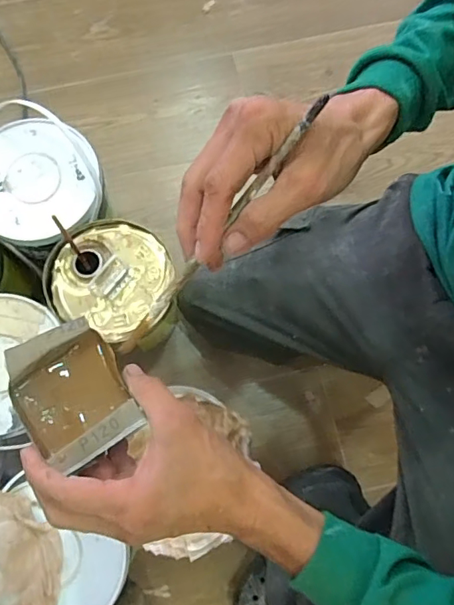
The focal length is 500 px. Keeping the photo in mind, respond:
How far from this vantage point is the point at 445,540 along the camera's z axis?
1.295ft

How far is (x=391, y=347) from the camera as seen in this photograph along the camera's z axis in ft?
1.712

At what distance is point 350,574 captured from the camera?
0.300 meters

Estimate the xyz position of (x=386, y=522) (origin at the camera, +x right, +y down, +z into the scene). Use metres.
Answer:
(0.151, 0.209, 0.480)

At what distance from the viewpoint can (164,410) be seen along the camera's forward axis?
31.8 centimetres

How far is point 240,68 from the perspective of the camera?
95.3 cm

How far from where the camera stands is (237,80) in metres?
0.945

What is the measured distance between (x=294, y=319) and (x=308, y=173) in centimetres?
35.5

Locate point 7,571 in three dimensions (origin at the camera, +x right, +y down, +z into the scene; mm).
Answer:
(-236, 289, 533)

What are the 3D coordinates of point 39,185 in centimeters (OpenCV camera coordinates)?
(-24.9, -15.5, 66.0)

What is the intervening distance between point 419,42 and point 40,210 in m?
0.490

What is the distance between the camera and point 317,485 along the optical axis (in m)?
0.671

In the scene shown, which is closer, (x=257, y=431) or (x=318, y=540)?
(x=318, y=540)

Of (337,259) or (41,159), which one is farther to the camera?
(41,159)

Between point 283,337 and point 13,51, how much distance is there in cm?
77.2

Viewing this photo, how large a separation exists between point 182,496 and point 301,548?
79 mm

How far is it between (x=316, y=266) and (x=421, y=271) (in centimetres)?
12.5

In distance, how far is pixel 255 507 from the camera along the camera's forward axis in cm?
30.8

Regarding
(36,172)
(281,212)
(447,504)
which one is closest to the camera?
(281,212)

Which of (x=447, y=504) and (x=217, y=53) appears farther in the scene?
(x=217, y=53)

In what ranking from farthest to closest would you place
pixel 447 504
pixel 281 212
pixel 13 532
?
pixel 13 532 → pixel 447 504 → pixel 281 212

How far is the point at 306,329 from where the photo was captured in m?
0.616

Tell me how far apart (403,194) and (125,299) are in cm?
36.5
